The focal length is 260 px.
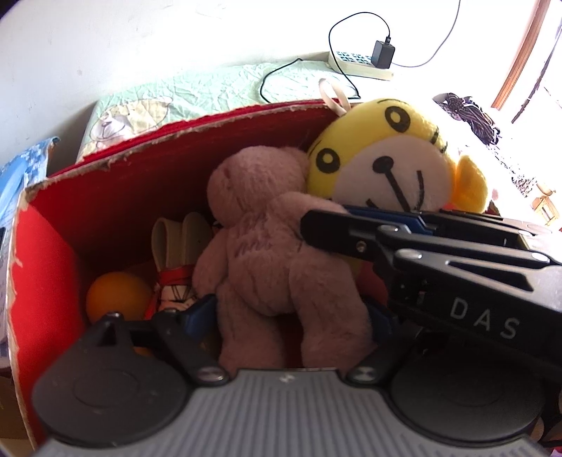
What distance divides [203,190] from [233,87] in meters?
0.342

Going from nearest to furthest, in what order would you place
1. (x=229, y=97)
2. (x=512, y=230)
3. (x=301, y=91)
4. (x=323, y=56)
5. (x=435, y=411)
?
1. (x=435, y=411)
2. (x=512, y=230)
3. (x=229, y=97)
4. (x=301, y=91)
5. (x=323, y=56)

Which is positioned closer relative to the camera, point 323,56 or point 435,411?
point 435,411

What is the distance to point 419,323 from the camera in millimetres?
67

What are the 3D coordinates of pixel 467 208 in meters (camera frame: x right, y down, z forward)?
(0.113, -0.016, 0.138)

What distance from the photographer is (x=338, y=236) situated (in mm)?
113

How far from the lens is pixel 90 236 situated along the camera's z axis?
157 millimetres

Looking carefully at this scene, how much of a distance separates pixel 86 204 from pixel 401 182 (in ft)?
0.647

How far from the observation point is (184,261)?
172mm

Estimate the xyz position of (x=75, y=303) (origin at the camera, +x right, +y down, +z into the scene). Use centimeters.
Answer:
(-15.0, 4.9, 13.3)

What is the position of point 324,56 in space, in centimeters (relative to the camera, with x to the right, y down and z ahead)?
(8.8, -44.9, 54.9)

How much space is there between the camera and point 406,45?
58.1cm

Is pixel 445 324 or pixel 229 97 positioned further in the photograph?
pixel 229 97

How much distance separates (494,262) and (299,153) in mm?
132

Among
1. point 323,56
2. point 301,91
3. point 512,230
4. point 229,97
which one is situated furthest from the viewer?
point 323,56

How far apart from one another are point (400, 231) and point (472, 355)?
53mm

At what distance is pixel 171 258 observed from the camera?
0.555 feet

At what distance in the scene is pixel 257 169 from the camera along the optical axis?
14.5 centimetres

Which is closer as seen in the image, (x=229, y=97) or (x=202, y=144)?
(x=202, y=144)

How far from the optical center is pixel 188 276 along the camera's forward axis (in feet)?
0.539

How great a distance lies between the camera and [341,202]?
0.149m

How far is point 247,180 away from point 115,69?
0.498m

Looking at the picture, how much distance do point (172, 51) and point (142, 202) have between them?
1.454 feet
